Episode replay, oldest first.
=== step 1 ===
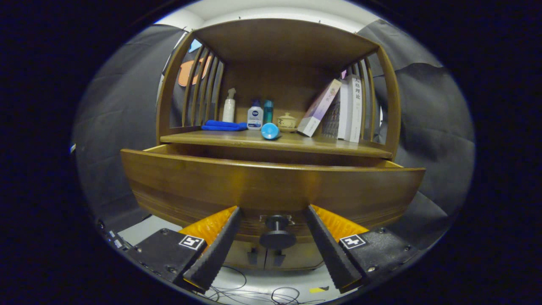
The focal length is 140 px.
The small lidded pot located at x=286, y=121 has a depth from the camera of 46.6 cm.
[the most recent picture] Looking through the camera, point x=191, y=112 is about 35.2 cm away.
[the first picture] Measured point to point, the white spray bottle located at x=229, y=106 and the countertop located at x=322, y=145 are 40.9 cm apart.
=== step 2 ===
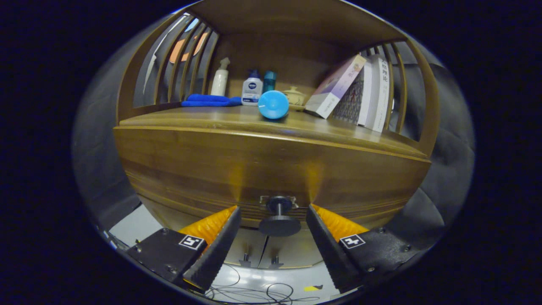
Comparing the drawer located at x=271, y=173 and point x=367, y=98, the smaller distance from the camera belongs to the drawer located at x=271, y=173.
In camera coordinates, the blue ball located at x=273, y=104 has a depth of 11.9 cm.
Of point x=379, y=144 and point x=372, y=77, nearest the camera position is point x=379, y=144.
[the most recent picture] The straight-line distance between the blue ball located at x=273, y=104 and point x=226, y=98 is 22.8 cm.
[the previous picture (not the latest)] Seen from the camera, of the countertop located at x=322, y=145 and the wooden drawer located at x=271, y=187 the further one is the countertop.
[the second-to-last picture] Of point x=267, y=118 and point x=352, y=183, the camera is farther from point x=267, y=118.
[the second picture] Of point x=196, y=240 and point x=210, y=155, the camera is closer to point x=196, y=240.
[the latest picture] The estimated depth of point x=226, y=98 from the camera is 28.9 cm.
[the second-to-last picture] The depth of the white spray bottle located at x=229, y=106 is 48.6 cm.
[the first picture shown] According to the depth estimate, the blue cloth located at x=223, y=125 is 40.6 cm from the camera.
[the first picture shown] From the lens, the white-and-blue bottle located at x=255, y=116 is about 49.4 cm away.
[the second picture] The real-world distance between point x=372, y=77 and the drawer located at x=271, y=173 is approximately 37.2 cm.
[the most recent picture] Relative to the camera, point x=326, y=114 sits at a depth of 26.3 cm.
